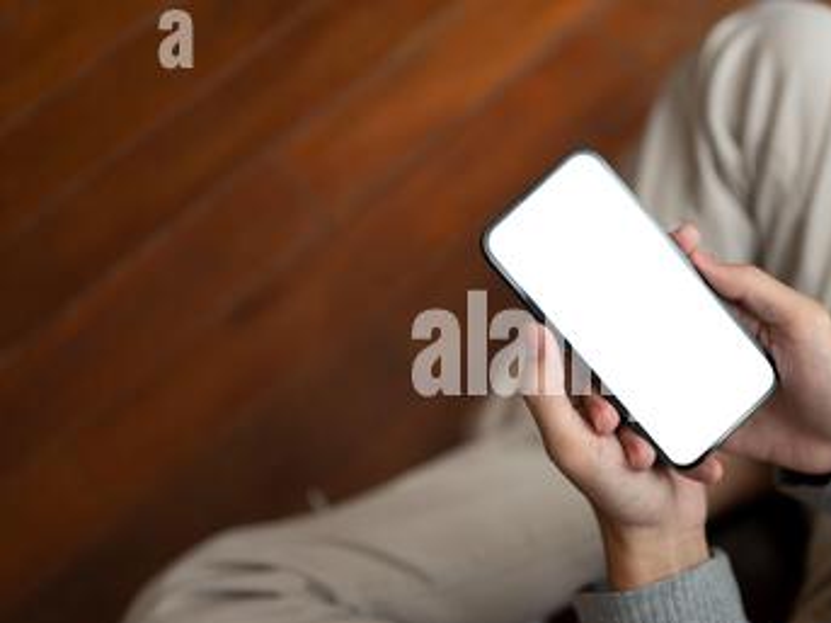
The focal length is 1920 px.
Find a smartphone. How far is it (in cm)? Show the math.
Position in the image: (631, 309)
Opposite edges: (531, 190), (732, 430)
Apparent size = √((732 − 531)² + (430 − 190)²) = 313 px
True size ≈ 14.2 cm
Depth = focal length × true size / apparent size = 1920 × 14.2 / 313 = 87.1 cm
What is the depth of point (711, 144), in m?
1.11
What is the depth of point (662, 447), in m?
0.89
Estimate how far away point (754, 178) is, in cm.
110.3
